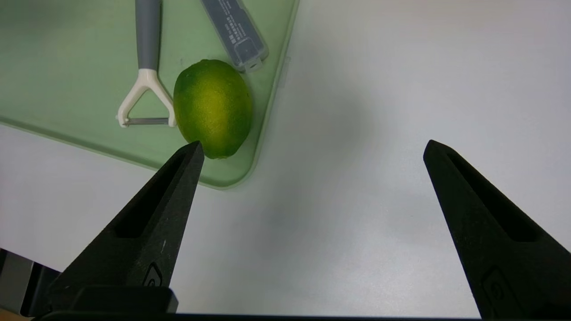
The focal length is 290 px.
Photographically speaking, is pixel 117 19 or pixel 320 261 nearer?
pixel 320 261

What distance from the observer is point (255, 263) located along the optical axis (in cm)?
27.8

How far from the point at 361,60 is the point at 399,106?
55mm

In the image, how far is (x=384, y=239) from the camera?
0.840 ft

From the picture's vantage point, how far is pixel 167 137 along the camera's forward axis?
11.74 inches

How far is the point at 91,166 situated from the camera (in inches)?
12.45

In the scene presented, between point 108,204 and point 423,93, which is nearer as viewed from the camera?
point 423,93

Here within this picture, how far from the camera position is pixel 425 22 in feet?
0.84

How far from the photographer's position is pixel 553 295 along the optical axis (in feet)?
0.20

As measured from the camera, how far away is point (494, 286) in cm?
7.4

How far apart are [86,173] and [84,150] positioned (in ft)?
0.09

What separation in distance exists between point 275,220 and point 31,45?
35.1 centimetres

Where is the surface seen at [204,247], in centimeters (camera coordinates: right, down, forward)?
(-8.3, 8.5, 28.8)

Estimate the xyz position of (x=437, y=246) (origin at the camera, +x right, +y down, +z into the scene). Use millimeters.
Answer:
(129, 73, 248)

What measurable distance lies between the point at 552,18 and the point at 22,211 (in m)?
0.56

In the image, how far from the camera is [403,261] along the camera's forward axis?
9.93 inches
